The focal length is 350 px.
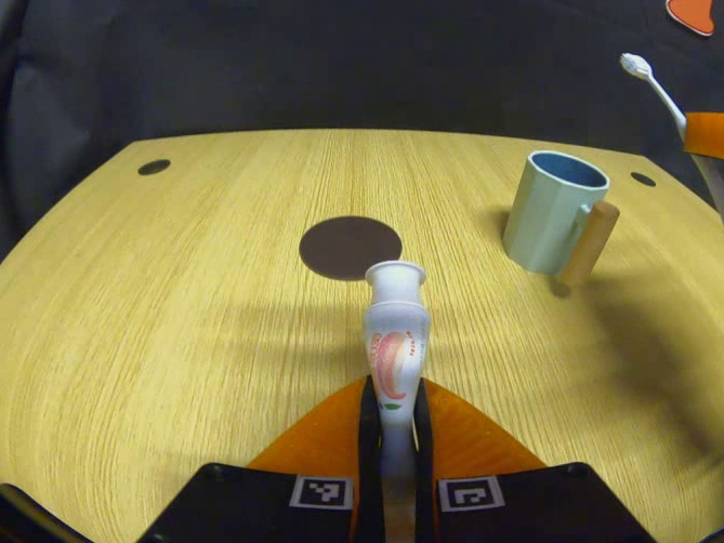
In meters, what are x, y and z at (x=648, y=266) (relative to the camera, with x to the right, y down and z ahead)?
(0.320, 0.004, 0.292)

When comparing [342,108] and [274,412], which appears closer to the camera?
[274,412]

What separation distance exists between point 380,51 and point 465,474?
1.949ft

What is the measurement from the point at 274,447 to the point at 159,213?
382 mm

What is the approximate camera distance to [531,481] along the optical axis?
0.064 meters

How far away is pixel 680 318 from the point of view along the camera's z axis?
23.3cm

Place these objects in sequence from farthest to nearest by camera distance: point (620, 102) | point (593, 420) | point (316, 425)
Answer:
point (620, 102), point (593, 420), point (316, 425)

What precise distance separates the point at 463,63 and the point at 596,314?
0.483 m

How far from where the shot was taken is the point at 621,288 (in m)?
0.272

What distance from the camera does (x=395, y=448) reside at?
0.105m

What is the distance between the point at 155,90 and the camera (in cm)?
48.5

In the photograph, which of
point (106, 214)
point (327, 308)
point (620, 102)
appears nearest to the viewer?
point (327, 308)

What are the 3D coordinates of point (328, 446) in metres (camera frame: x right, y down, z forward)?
(-0.012, 0.062, 0.096)

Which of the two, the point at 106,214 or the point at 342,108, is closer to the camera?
the point at 106,214

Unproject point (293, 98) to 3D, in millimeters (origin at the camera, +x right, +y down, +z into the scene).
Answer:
(-126, -336, 527)

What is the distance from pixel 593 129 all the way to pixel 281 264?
65.9 cm

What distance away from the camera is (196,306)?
265 mm

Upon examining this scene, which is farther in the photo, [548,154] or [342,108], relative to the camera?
[342,108]

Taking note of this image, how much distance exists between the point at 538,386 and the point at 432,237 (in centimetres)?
19.1

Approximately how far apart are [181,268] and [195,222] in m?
0.084

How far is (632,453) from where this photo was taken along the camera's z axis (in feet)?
0.495

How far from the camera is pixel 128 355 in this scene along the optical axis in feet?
0.728

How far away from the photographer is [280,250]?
12.61 inches
